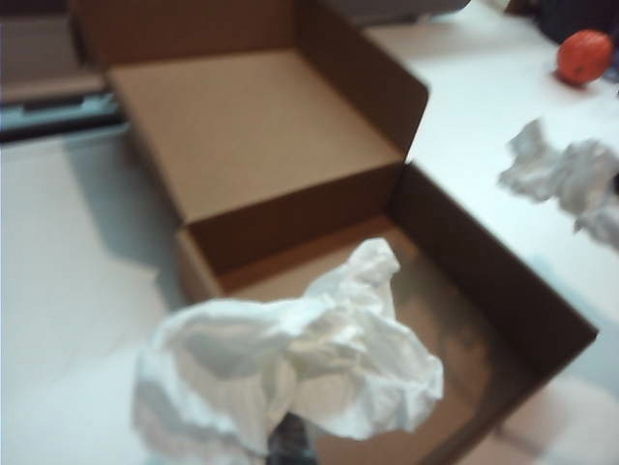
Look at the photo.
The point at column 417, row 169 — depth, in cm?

37.2 cm.

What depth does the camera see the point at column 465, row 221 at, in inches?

13.6 in.

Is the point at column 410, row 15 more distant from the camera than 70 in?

No.

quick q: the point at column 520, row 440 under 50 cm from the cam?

Yes.

